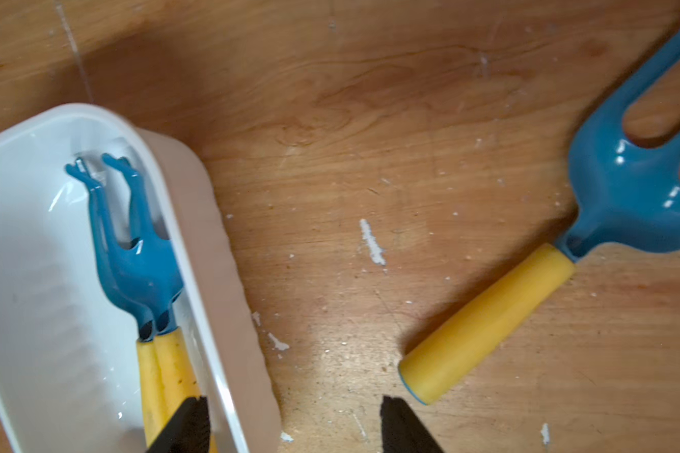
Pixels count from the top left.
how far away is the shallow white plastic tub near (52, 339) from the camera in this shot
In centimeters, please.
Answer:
24.5 cm.
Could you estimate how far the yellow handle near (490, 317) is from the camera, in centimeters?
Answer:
17.7 cm.
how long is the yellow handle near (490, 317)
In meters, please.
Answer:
0.100 m.
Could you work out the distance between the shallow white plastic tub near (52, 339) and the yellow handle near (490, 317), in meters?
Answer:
0.286 m.
